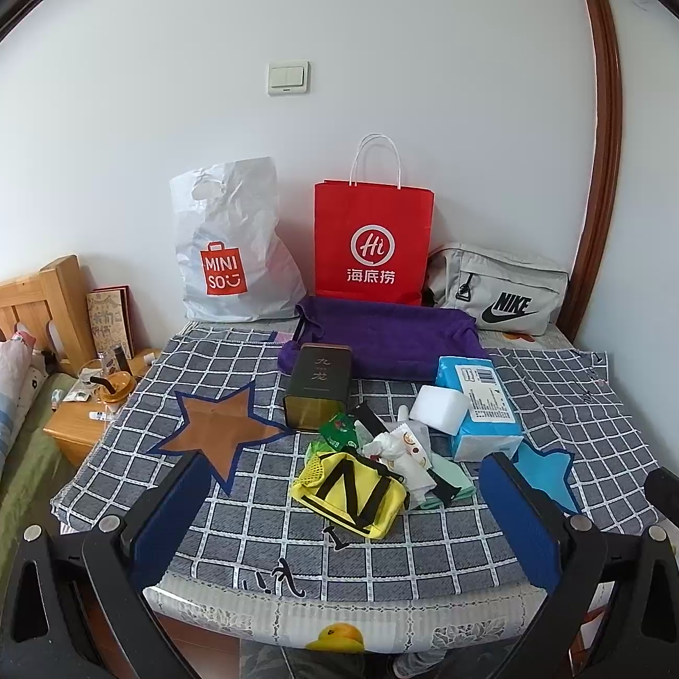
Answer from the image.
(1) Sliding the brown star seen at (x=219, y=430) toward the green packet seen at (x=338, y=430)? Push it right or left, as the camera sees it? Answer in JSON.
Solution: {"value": "right"}
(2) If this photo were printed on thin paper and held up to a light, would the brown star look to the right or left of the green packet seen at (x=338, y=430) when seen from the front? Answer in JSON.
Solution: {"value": "left"}
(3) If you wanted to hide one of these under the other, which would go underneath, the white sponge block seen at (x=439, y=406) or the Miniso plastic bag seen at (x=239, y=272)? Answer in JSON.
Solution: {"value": "the white sponge block"}
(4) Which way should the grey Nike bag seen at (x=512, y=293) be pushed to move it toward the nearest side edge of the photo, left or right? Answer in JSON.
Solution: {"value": "right"}
